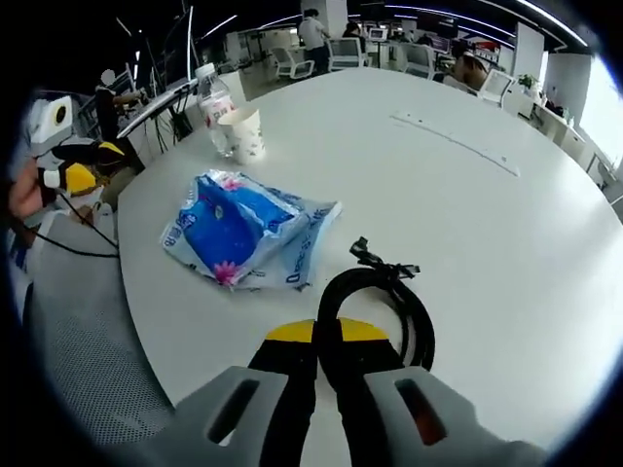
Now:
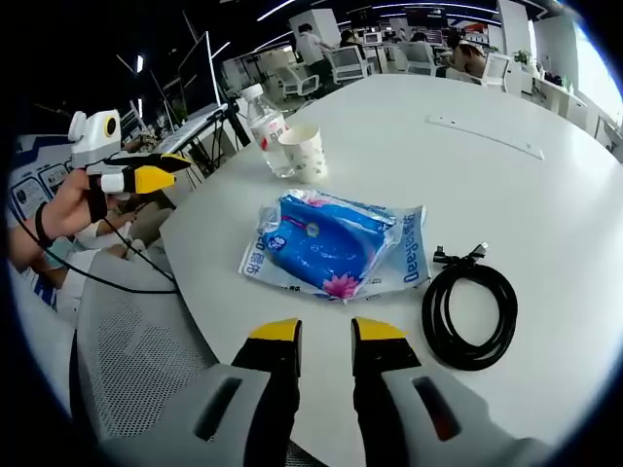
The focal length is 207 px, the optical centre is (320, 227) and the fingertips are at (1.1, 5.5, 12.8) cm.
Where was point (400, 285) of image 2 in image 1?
[281, 284]
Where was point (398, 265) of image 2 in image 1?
[288, 261]
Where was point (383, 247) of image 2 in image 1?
[262, 240]
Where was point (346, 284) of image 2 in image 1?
[227, 272]
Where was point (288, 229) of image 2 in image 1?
[202, 208]
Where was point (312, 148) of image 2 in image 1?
[246, 130]
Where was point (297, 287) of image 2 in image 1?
[194, 266]
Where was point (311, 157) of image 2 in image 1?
[244, 139]
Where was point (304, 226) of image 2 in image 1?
[213, 207]
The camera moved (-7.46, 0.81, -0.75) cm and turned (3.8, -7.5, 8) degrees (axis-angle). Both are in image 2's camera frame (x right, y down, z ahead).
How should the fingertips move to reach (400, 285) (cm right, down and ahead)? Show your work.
Match in image 1: (281, 284)
Lens distortion: too large to triangulate
Depth by eye ~ 16.9 cm
Right of the camera ~ 7.1 cm
Down from the camera ~ 5.1 cm
From the fingertips = (right, down, depth) - fingertips = (7.1, 5.1, 16.9) - (1.1, 5.5, 12.8) = (6.0, -0.4, 4.1) cm
Is that point where the fingertips would close? no
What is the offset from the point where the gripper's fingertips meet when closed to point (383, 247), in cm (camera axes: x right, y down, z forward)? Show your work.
Match in image 1: (262, 240)
Lens distortion: small
Without the rotation = (262, 240) rotated by (-3.8, 7.5, -8) degrees = (293, 259)
Shift in x = 293 - 383 = -90 px
Pixels from centre = 293 - 320 = -27 px
Depth = (focal length * move right - pixels from centre * move ahead) / shift = (207 * (-7.46) - (-27) * (-0.75)) / (-90) = (-1544.22 - 20.25) / (-90) = -1564.47 / (-90) = 17.4 cm
Right of the camera ~ 5.5 cm
Down from the camera ~ 1.7 cm
From the fingertips = (right, down, depth) - fingertips = (5.5, 1.7, 17.4) - (1.1, 5.5, 12.8) = (4.4, -3.8, 4.6) cm
Is that point where the fingertips would close? no
